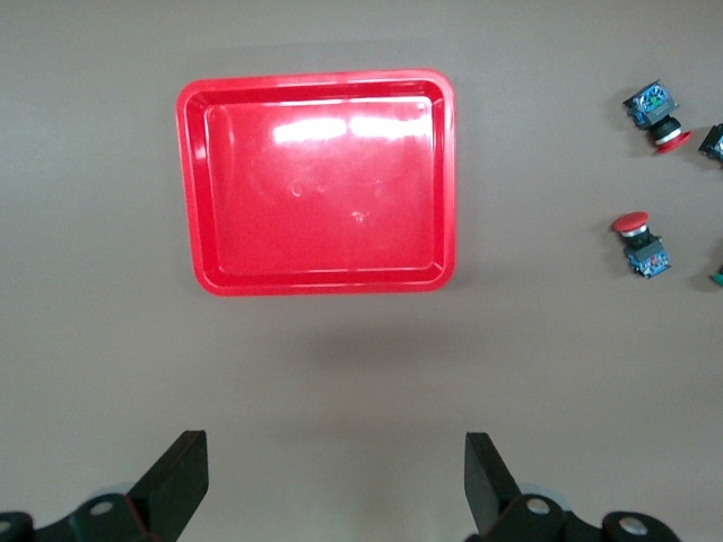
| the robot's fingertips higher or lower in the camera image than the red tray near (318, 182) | Lower. |
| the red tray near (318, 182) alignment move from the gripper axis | Left: 5.1cm, up: 14.7cm. |
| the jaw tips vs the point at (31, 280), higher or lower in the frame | Lower. |
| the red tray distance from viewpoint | 56.3cm. |
